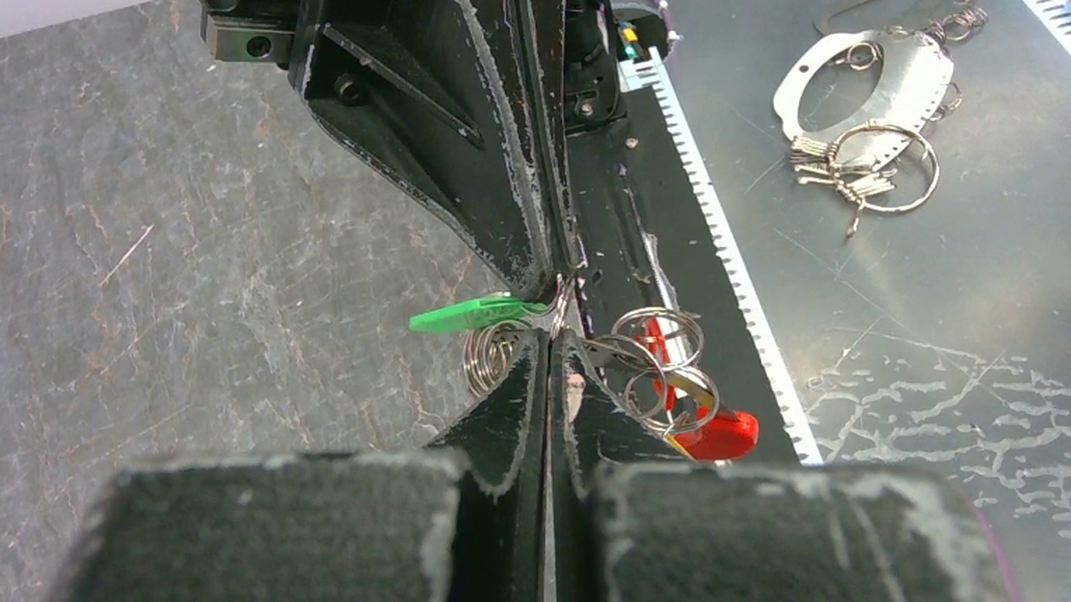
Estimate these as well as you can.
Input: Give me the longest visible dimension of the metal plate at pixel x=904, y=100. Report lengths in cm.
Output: 14.6cm
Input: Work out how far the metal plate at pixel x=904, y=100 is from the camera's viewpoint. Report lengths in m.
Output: 0.508m
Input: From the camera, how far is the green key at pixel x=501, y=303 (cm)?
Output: 14.8cm
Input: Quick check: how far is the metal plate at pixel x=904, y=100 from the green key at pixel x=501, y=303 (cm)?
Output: 49.6cm
